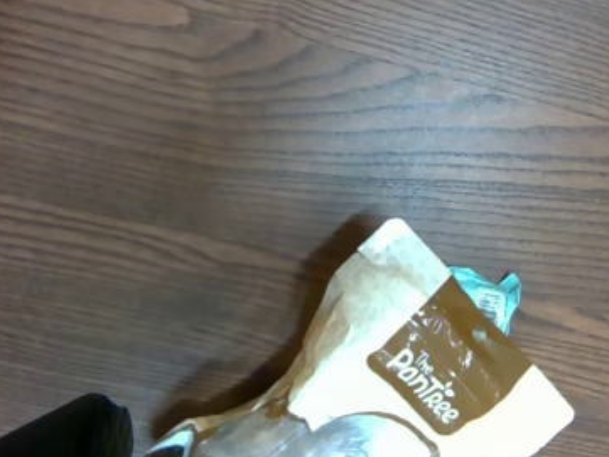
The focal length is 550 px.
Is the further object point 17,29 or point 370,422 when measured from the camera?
point 17,29

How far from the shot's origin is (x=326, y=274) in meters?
0.333

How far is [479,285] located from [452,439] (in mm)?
90

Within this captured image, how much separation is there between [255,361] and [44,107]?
0.607ft

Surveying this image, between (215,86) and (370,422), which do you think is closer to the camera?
(370,422)

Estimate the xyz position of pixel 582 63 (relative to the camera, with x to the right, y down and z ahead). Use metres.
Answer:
(0.171, -0.102, 0.316)

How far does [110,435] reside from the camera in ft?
0.328

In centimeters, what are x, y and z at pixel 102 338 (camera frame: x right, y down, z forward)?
(-11.6, 6.4, 33.9)

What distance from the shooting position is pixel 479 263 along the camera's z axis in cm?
33.2

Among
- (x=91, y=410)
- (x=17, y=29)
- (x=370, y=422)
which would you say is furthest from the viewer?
(x=17, y=29)

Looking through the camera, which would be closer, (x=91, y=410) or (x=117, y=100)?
(x=91, y=410)

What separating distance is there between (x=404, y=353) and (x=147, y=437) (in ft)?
0.572

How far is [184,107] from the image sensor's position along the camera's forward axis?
32.1 cm

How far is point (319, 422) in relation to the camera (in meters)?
0.289

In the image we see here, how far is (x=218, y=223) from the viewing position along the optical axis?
330 millimetres

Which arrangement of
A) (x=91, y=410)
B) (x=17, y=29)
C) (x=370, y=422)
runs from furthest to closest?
1. (x=17, y=29)
2. (x=370, y=422)
3. (x=91, y=410)

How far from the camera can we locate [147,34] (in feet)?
1.038

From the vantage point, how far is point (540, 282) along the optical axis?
0.334m

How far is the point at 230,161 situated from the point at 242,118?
25 mm

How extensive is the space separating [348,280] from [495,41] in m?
0.170

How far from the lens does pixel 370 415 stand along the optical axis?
0.959 feet

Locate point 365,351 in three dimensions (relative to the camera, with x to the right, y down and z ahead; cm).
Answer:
(3.1, 6.1, 27.0)

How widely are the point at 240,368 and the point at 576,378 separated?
0.219 metres
